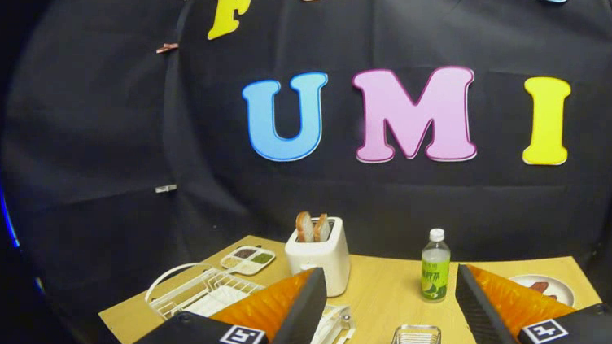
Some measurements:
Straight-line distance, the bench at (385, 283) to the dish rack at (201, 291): 19.7in.
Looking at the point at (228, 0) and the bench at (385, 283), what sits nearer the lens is the bench at (385, 283).
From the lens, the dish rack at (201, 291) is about 24.6in away.
